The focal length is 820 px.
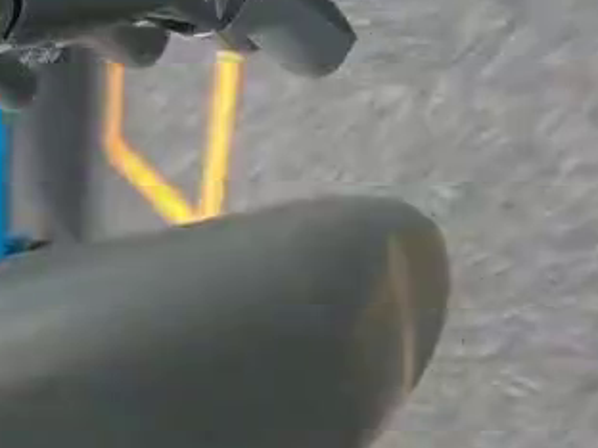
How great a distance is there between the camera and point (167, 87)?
1097 mm

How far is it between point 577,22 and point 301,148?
0.322m

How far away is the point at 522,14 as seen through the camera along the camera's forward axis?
2.129 feet

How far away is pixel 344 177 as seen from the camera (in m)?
0.823

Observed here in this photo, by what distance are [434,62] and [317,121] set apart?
6.34 inches

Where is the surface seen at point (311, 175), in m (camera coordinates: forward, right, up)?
(0.864, 0.009, 0.050)

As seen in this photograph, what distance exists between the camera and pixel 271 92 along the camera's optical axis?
90.5cm

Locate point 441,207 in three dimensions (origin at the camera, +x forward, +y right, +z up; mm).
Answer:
(726, 116, 13)

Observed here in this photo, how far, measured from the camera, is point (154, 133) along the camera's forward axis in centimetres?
113.5

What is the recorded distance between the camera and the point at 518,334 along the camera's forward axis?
0.673 metres

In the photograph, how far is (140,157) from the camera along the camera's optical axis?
3.851ft

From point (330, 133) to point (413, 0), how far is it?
15.4cm

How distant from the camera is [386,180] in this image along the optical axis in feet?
2.546

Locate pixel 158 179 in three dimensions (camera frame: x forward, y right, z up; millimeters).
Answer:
(1132, -198, 63)

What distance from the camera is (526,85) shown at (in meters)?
0.651

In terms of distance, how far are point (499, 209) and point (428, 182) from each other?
0.075 m
